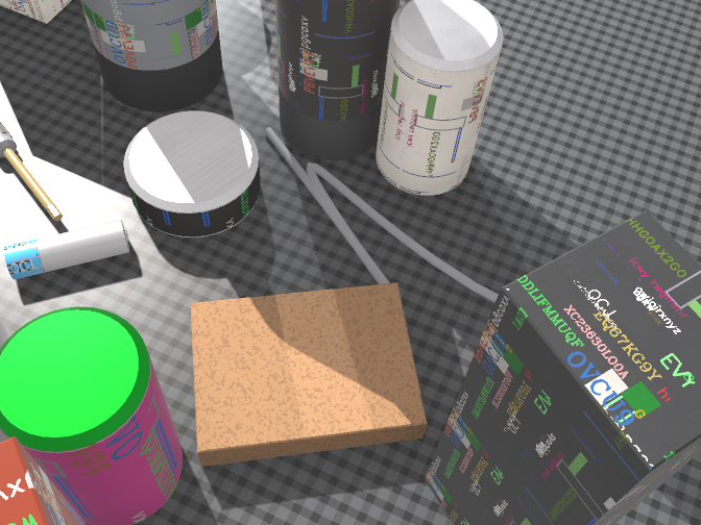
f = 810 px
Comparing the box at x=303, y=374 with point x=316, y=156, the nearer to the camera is the box at x=303, y=374.
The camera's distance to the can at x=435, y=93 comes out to 46.7 cm.
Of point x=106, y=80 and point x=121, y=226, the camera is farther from point x=106, y=80.
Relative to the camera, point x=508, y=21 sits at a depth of 65.6 cm.
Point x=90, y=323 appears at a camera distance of 34.9 cm.
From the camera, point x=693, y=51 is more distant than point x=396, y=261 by 12.7 cm.
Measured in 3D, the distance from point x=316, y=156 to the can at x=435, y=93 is 12.4 cm.
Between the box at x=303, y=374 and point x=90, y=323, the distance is 13.6 cm.
